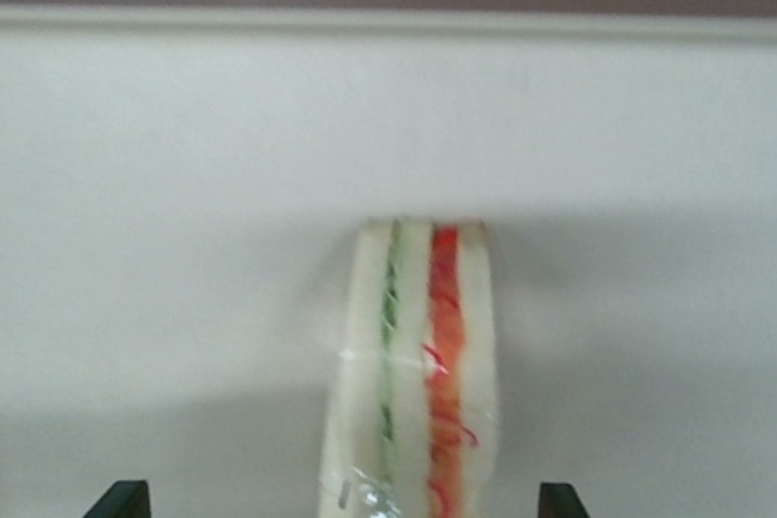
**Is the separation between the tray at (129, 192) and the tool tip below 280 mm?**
yes

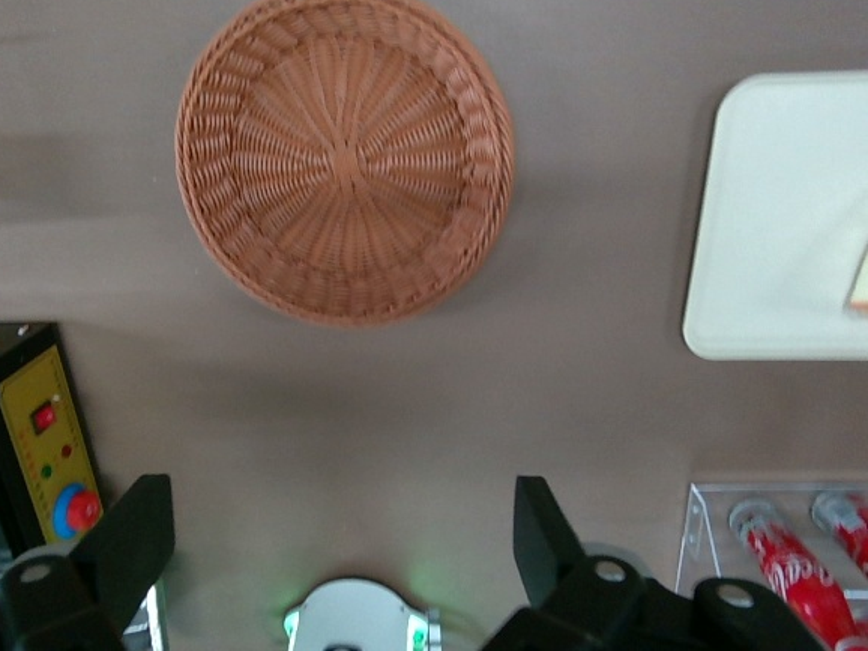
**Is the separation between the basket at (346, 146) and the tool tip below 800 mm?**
yes

